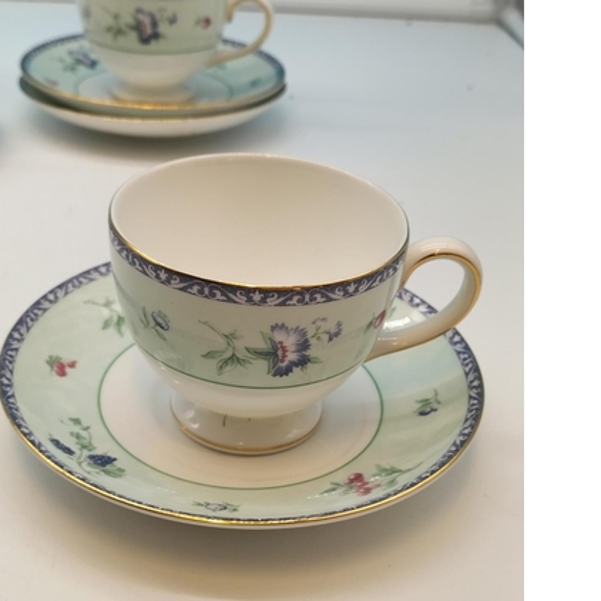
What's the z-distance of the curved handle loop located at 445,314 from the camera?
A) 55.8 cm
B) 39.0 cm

B

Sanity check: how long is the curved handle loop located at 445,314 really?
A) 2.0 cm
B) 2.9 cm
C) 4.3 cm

C

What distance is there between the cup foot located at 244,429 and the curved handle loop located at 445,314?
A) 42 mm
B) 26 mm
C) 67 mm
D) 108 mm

C

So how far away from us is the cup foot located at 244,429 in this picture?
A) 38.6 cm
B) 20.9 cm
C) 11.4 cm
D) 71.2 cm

A

